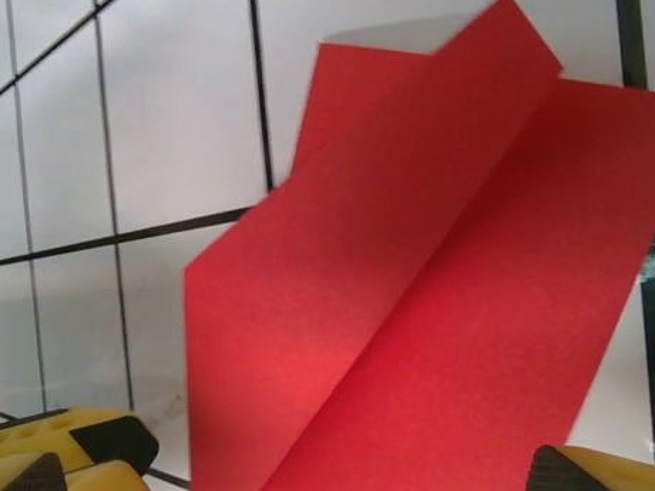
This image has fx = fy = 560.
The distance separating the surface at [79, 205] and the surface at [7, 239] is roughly 10.2 centimetres.
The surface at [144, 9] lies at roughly 21.7 centimetres from the camera.
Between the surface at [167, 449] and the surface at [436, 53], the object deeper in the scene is the surface at [167, 449].
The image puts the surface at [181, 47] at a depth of 20.2 centimetres.
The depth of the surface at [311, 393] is 14.7 centimetres.
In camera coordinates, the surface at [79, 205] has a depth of 26.2 centimetres.
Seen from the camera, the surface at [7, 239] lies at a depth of 32.8 centimetres.
